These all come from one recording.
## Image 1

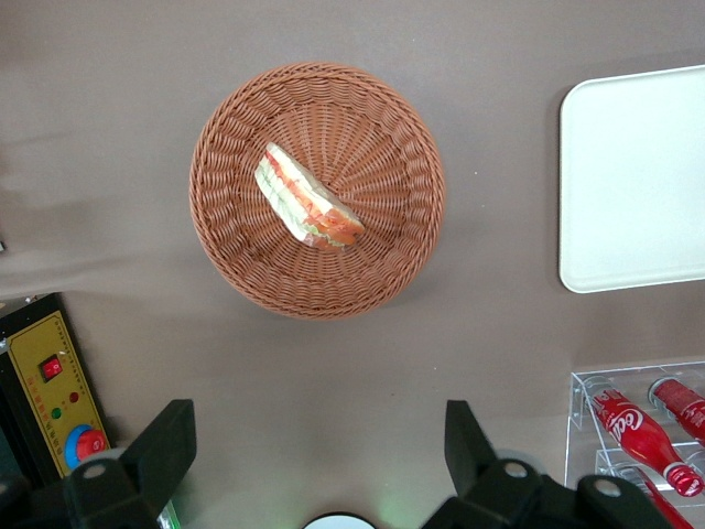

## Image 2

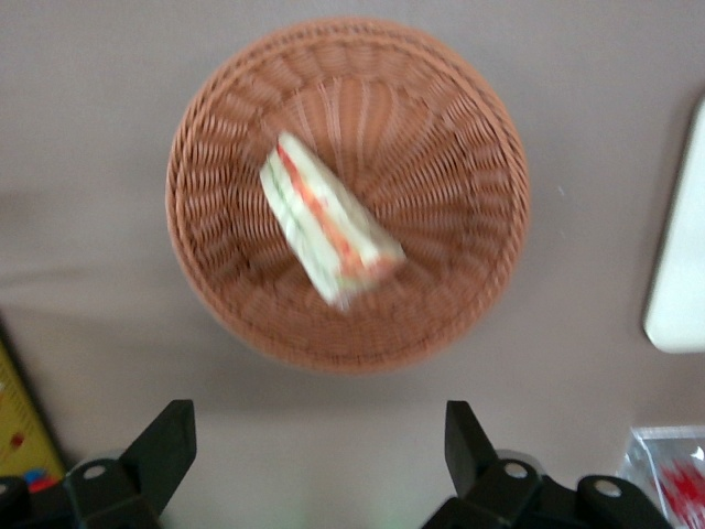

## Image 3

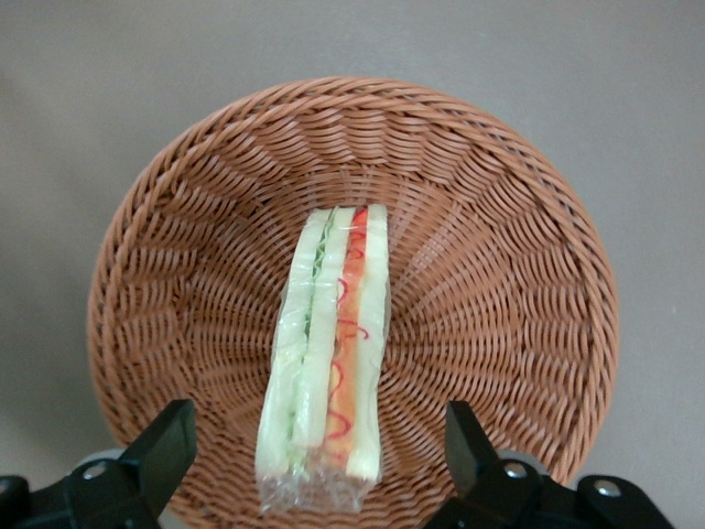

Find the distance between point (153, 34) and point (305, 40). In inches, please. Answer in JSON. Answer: {"value_in": 3.7}
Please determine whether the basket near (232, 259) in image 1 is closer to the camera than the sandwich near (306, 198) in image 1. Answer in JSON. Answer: {"value": false}
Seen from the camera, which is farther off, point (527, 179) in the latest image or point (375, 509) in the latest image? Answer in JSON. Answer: {"value": "point (375, 509) in the latest image"}
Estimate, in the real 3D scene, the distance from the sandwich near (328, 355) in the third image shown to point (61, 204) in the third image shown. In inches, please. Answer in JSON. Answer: {"value_in": 8.7}
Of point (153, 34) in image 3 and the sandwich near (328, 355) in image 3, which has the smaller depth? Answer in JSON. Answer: {"value": "sandwich near (328, 355) in image 3"}
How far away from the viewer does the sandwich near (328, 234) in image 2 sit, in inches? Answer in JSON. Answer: {"value_in": 11.7}
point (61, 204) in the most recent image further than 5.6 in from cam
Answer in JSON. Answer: {"value": true}
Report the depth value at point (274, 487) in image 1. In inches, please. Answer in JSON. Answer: {"value_in": 26.3}
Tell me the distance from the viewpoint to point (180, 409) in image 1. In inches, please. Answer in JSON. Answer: {"value_in": 5.4}
